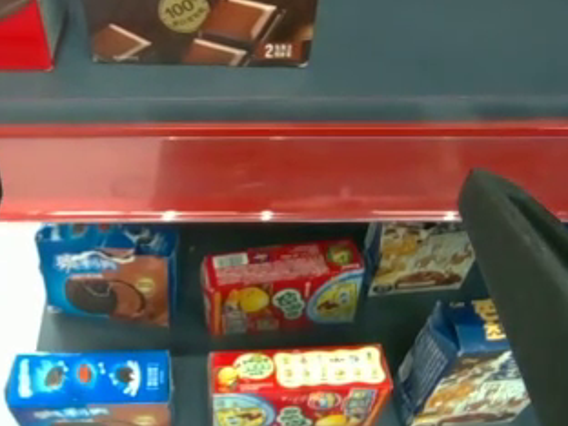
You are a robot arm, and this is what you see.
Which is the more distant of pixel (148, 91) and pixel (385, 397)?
pixel (385, 397)
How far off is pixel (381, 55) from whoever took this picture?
10.1 inches
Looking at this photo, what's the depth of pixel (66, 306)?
24.1 inches
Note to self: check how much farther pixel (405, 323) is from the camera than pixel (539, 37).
14.9 inches
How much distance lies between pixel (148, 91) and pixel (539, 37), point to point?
6.7 inches
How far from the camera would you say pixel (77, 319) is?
24.2 inches
